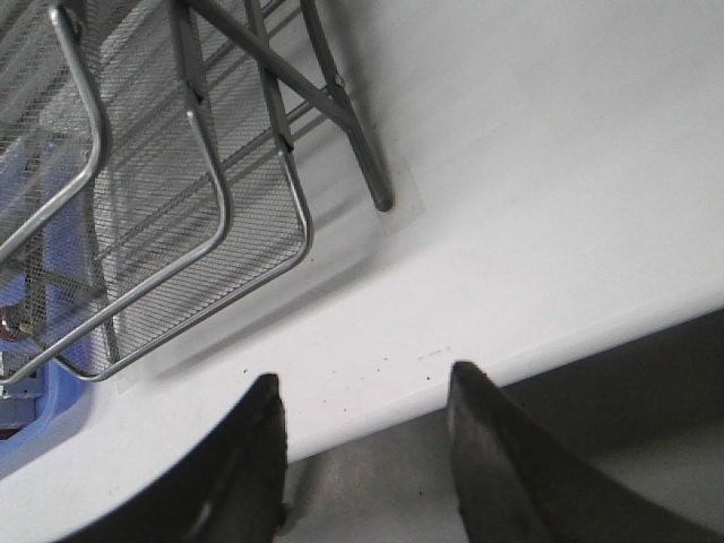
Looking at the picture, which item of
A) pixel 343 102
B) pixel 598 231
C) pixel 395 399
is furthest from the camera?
pixel 343 102

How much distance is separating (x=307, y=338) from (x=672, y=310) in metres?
0.20

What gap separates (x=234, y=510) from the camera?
0.07 m

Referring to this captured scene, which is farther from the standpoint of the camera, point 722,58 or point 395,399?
point 395,399

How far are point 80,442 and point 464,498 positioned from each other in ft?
1.55

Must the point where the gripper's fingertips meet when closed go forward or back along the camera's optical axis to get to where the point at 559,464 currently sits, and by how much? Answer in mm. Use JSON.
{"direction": "back", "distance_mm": 41}

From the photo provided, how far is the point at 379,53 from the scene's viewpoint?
0.36 metres

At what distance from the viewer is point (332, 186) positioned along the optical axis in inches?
14.15

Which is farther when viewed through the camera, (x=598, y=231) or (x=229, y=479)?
(x=598, y=231)

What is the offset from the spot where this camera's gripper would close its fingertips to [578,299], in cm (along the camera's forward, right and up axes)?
(13.9, 9.8, 1.3)

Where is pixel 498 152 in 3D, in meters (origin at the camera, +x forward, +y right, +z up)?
(0.294, 0.074, 0.056)

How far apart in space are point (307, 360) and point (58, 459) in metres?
0.30

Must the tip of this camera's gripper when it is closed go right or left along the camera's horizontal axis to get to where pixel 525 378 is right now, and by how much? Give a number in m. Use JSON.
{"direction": "right", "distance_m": 0.077}

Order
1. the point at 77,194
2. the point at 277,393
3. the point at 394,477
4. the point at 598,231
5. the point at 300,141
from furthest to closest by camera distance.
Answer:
the point at 394,477, the point at 300,141, the point at 598,231, the point at 77,194, the point at 277,393

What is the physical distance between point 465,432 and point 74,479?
484 mm

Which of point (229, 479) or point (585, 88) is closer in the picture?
point (229, 479)

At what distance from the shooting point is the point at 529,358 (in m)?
0.27

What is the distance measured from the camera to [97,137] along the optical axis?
213mm

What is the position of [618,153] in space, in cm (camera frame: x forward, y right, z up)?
(25.8, 11.9, 4.8)

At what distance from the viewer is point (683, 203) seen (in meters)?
0.24

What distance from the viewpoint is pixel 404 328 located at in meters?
0.31

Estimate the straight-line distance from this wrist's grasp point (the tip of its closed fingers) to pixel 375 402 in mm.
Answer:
199

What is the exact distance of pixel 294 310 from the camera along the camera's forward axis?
1.178 feet

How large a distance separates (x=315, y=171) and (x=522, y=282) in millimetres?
162

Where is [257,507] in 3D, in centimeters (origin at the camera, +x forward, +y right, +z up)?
(8.8, -1.6, -3.9)

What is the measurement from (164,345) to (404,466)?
899 mm

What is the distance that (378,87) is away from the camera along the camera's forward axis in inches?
13.86
